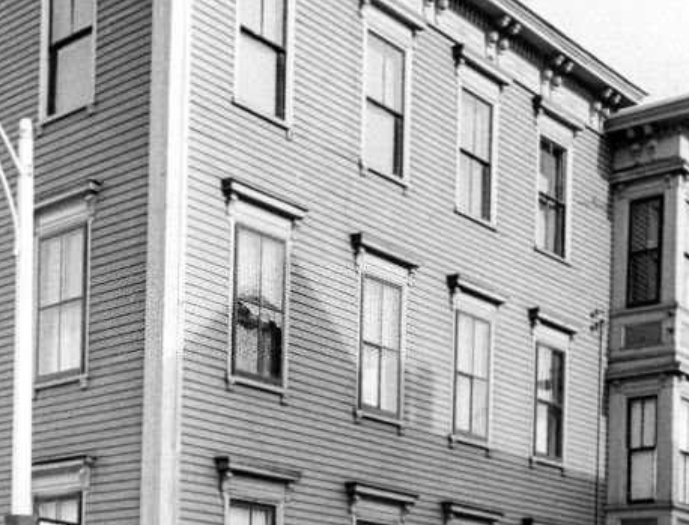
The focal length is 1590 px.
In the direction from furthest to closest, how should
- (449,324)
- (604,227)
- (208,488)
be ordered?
(604,227) → (449,324) → (208,488)

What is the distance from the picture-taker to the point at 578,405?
95.3 ft

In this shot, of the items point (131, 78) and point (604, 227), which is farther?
point (604, 227)

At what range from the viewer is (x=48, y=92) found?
21706 mm

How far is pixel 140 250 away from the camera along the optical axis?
1991cm

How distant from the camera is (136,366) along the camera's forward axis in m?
19.7

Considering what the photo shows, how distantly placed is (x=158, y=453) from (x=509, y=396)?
366 inches

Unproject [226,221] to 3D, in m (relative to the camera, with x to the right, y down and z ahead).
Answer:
(-1.53, -0.53, 20.58)

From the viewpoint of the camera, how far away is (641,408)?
2980 centimetres

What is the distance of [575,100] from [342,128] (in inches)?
308

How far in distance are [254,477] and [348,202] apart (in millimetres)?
4560

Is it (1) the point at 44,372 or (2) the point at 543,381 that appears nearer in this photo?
(1) the point at 44,372

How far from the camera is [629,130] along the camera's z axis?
1187 inches

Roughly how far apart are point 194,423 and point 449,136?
8.09 m

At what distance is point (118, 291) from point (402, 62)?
6.86 metres

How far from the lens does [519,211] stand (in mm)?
27673

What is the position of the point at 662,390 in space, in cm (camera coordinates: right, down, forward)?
(581, 234, 2939)

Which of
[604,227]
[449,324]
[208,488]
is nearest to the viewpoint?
[208,488]

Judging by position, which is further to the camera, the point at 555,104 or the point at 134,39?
the point at 555,104

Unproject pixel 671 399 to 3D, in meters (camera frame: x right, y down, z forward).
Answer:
(5.94, 2.49, 29.23)

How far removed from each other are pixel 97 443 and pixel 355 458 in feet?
14.0

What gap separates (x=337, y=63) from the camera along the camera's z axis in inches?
909

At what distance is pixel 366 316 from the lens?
23411 millimetres
